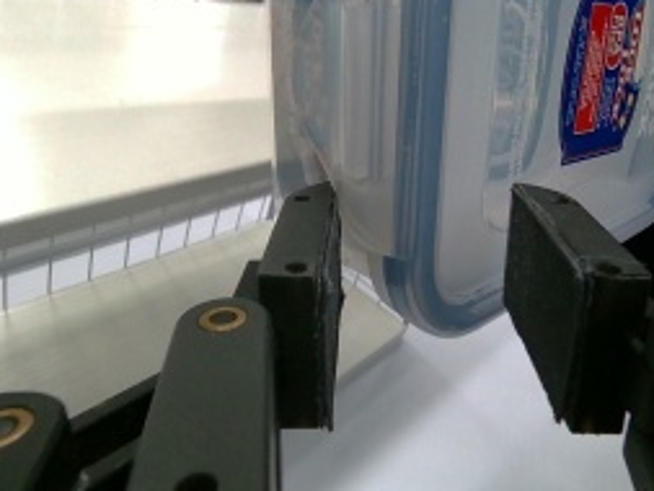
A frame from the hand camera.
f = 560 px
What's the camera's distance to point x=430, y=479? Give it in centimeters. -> 34.3
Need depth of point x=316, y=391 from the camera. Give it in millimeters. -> 77
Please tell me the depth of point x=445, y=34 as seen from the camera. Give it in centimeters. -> 8.8
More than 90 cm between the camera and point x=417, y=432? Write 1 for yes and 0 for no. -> 0
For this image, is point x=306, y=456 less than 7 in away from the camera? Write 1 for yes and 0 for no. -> 0
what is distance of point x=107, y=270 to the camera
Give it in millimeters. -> 400
